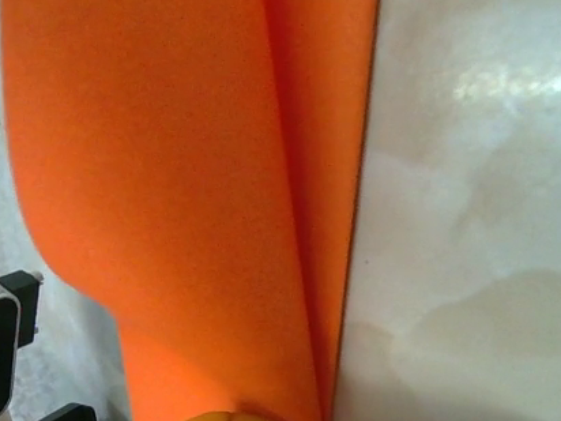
(1) Can you tell how far the spot at (356, 282) is from the camera (inches)?
Solution: 2.7
(2) Can you tell how far the paper seen at (189, 150) is from the camera (inches)?
Solution: 2.8
(3) Can you tell how far the spot at (150, 420) is from the camera (inches)?
Solution: 4.4
